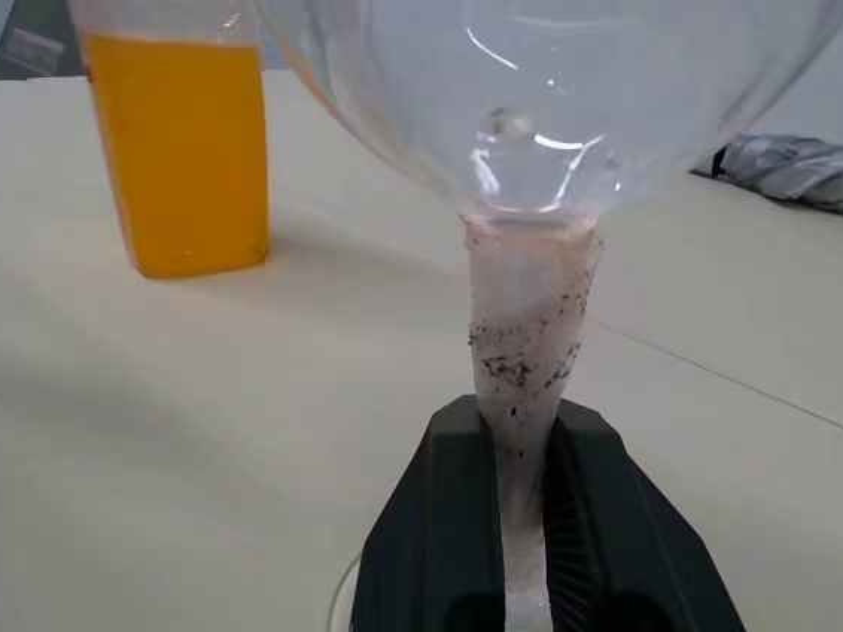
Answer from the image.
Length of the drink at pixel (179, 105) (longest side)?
roughly 8.1 cm
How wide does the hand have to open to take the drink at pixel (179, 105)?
roughly 5.5 cm
